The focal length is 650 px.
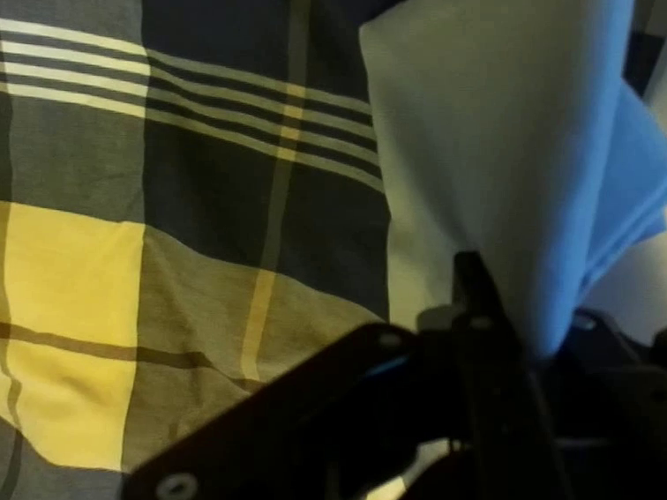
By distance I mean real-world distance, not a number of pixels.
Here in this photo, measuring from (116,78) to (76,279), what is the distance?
0.116 meters

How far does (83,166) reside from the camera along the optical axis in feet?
1.152

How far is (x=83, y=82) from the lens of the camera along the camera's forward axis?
0.334 metres

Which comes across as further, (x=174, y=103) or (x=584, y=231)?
(x=174, y=103)

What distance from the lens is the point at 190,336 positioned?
0.376 metres

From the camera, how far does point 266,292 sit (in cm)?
34.6

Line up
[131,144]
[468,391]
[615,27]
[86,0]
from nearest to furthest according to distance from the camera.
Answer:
[468,391], [615,27], [86,0], [131,144]

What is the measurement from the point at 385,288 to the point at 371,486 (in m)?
0.193

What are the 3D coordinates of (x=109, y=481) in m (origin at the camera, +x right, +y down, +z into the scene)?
(-0.135, 0.140, 0.406)

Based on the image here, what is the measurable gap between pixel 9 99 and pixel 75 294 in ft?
0.364

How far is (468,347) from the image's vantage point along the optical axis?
0.118m

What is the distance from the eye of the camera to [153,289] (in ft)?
1.210

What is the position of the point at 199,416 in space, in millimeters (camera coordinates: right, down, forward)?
(-79, 99, 394)

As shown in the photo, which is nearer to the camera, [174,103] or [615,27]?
[615,27]

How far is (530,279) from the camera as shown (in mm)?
132

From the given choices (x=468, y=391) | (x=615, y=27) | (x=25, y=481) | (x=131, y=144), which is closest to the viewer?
(x=468, y=391)

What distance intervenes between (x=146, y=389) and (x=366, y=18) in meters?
0.246

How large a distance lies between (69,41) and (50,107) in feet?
0.121

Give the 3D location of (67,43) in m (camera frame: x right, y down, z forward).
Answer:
(-0.132, -0.103, 0.327)

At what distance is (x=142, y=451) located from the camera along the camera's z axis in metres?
0.394

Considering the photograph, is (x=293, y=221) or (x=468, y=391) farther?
(x=293, y=221)

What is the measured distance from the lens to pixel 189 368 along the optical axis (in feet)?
1.258

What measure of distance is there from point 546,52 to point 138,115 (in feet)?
0.827
